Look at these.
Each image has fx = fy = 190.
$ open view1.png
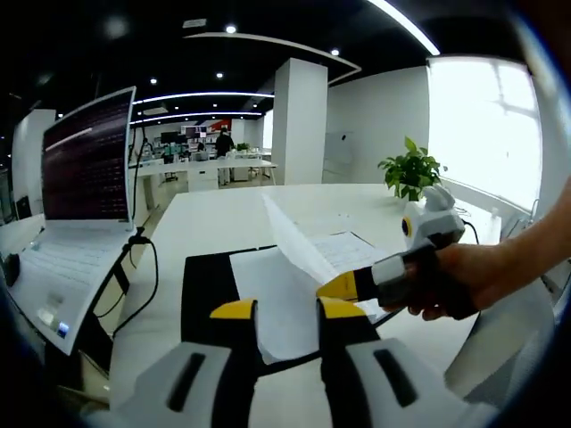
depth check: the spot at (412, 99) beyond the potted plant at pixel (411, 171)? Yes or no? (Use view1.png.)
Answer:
yes
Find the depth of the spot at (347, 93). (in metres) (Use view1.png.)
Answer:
3.14 metres
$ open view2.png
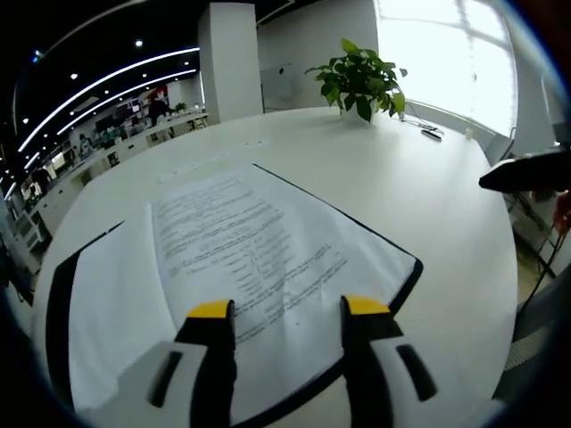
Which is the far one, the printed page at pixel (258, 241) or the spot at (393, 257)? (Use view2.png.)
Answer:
the printed page at pixel (258, 241)
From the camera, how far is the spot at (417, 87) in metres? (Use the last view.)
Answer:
1.36 metres
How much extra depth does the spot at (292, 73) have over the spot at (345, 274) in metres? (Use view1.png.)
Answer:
2.21 metres
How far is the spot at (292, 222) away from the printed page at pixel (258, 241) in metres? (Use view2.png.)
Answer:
0.04 metres
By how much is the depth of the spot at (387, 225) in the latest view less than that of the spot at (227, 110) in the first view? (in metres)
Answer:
5.65 metres
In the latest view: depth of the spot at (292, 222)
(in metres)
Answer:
0.19 metres
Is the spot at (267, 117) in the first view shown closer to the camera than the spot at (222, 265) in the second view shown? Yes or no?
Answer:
no
